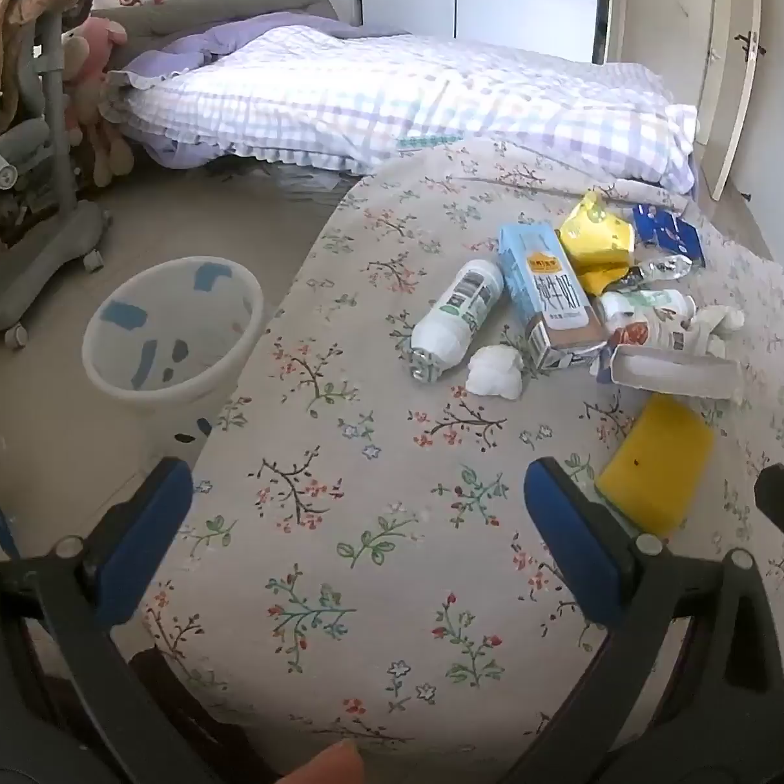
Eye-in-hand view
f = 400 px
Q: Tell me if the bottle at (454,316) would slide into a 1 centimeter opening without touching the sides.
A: no
